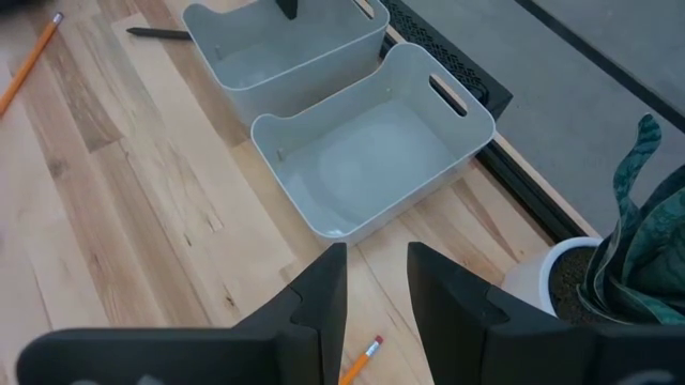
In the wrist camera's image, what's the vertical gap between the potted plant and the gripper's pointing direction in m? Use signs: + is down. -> 0.070
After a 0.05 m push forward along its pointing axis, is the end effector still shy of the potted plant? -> yes
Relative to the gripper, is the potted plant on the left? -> no
